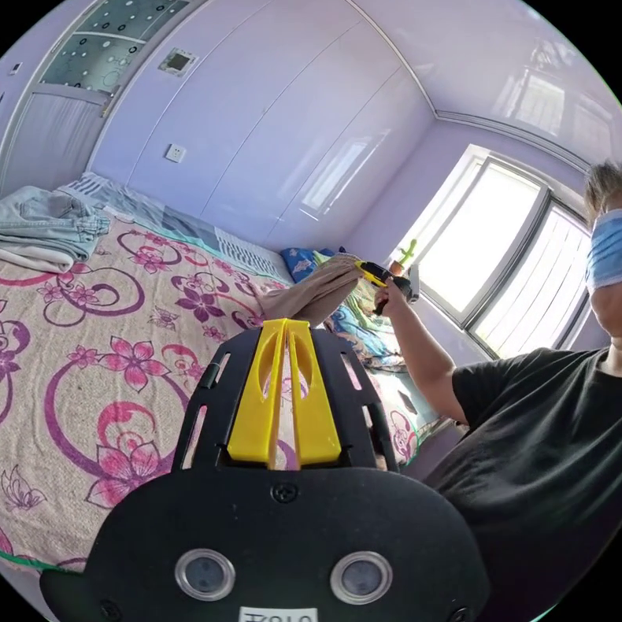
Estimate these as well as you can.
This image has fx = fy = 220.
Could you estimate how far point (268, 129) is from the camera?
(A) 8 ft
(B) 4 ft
B
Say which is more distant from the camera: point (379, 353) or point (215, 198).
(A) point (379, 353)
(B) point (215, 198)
B
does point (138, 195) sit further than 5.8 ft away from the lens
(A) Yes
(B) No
B
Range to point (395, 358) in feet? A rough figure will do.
4 ft
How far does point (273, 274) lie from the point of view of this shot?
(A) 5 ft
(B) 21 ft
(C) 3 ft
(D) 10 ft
A
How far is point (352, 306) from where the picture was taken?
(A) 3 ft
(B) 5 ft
B
